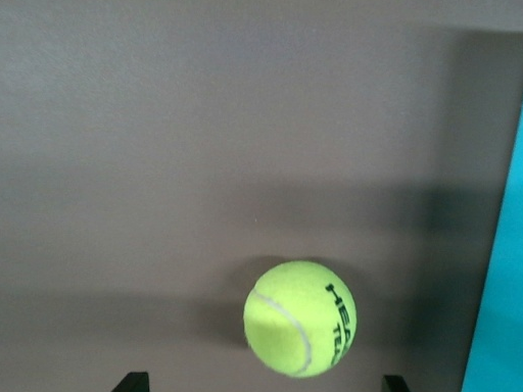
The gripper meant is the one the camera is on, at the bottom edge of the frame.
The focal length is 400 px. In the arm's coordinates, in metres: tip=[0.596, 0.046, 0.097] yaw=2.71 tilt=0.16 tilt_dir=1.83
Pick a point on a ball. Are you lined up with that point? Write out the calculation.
Ball: at (299, 308)
Spot straight below the gripper: (264, 340)
Offset right in the image ≈ 0.017 m
Offset up in the image ≈ 0.018 m
Image right, in the arm's axes = (cos(yaw), sin(yaw)) = (cos(2.71), sin(2.71)) = (-0.908, 0.418)
Image up, in the arm's axes = (-sin(yaw), cos(yaw)) = (-0.418, -0.908)
Move = offset right * image right + offset up * image up = 0.017 * (-0.908, 0.418) + 0.018 * (-0.418, -0.908) = (-0.023, -0.009) m
New position = tip + move = (0.596, 0.046) + (-0.023, -0.009) = (0.573, 0.037) m
Distance to move = sqrt((-0.023)^2 + (-0.009)^2) = 0.025 m
Lined up (within 0.02 m)? 0.025 >= 0.02, so no
